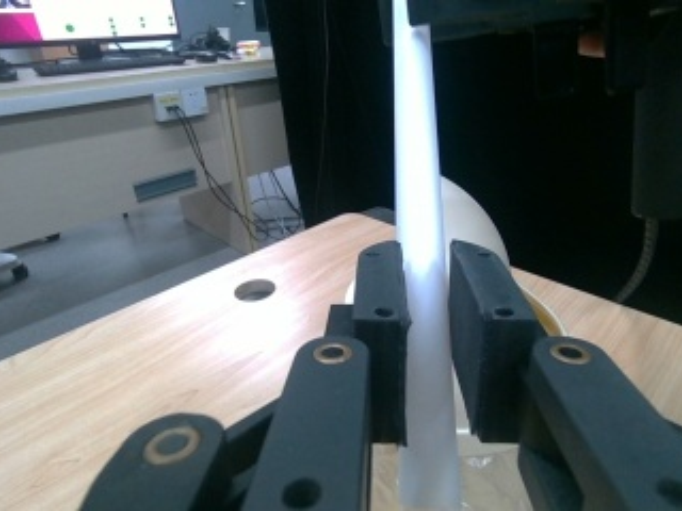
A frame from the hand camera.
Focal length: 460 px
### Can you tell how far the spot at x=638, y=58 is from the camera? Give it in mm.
161

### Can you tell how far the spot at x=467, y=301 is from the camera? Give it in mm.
85

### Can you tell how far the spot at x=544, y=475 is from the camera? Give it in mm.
66

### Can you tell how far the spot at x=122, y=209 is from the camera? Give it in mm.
1519

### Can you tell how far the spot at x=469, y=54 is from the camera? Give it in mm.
994

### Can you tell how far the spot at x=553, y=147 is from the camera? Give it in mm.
932

